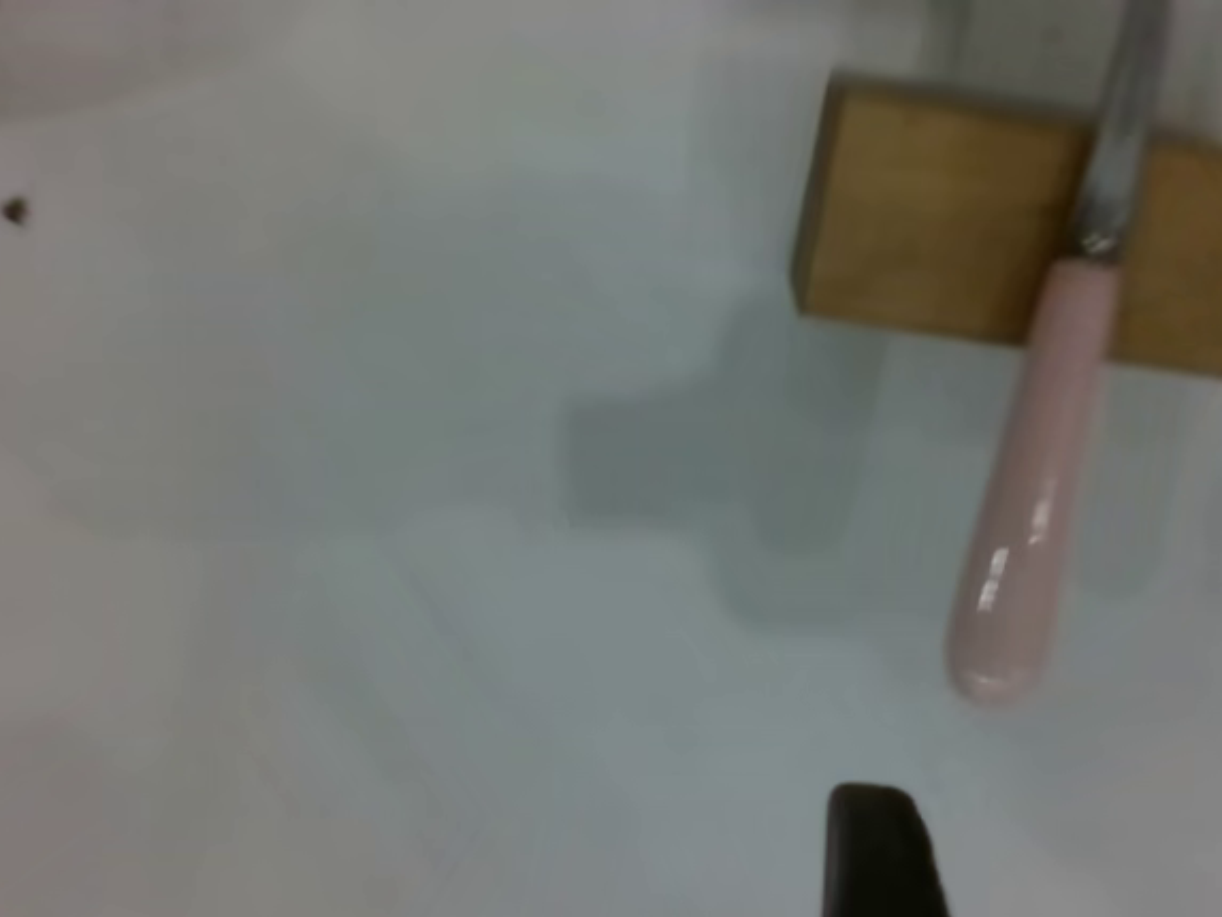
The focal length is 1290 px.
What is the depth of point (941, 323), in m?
0.186
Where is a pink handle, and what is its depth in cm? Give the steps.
Pixel: (1011, 585)
Endpoints: (987, 703), (1075, 260)
Size in pixels = √((1075 − 987)² + (703 − 260)²) = 452 px
Actual size ≈ 6.2 cm
Distance from the camera = focal length × actual size ÷ size in pixels = 1290 × 6.2 ÷ 452 = 17.7 cm
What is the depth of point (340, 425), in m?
0.222
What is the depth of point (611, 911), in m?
0.247
